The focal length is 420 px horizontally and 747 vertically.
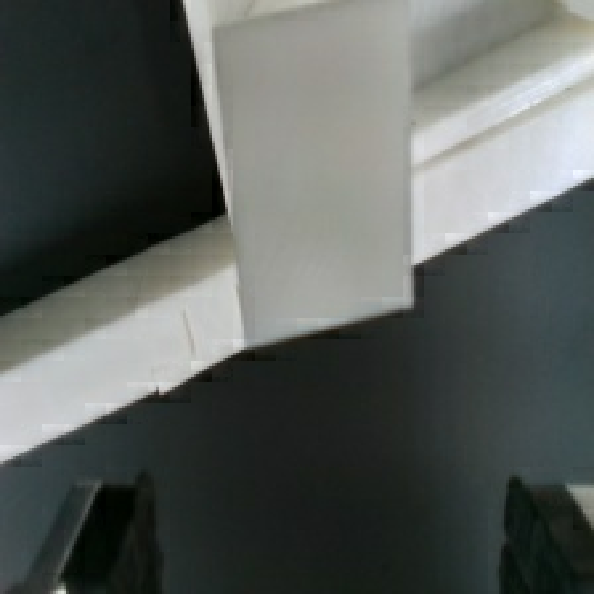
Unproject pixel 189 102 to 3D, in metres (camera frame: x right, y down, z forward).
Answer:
(-0.042, -0.040, 0.158)

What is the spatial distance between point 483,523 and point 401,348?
93 mm

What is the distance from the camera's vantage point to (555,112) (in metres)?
0.147

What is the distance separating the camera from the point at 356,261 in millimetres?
81

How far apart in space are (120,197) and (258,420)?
84 millimetres

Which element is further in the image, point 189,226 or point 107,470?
point 107,470

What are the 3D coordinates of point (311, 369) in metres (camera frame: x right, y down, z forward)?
(0.005, 0.021, 0.197)

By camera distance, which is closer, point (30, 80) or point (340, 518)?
point (30, 80)

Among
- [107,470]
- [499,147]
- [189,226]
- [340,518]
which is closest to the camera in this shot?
[499,147]

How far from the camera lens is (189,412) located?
19.5cm

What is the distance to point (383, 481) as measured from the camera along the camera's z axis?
0.735ft

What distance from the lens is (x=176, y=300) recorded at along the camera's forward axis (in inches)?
5.78

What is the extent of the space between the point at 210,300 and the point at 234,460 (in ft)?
0.241

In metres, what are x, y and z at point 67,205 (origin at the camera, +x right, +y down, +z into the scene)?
(-0.090, -0.019, 0.162)

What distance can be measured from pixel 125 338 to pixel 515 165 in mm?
143

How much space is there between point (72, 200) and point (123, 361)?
4.3 cm

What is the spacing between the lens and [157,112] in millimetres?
157

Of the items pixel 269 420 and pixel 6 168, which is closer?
pixel 6 168

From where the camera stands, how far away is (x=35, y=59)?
0.481ft

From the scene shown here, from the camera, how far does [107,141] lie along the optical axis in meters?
0.158

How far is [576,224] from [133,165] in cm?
19.6

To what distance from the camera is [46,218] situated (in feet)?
0.533

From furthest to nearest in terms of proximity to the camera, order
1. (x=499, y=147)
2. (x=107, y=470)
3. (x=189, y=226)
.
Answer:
(x=107, y=470), (x=189, y=226), (x=499, y=147)
